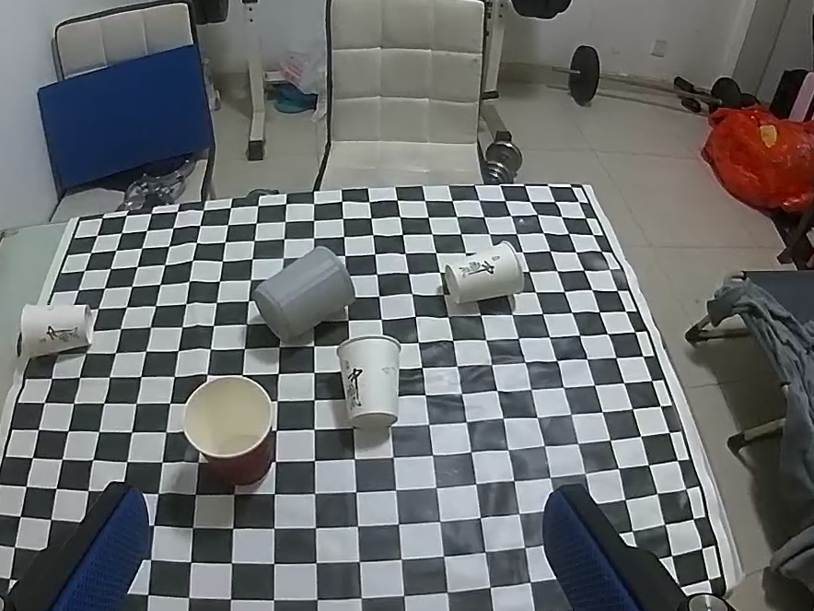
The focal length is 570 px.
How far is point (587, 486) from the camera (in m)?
0.595
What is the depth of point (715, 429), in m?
1.408
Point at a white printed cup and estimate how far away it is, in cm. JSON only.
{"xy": [370, 381], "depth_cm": 61.7}
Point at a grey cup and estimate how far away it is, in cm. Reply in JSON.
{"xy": [303, 294], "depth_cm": 68.0}
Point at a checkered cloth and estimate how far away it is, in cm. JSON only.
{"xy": [439, 541], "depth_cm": 56.6}
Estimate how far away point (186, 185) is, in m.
1.407
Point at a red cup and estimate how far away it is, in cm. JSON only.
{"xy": [229, 432], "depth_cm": 53.5}
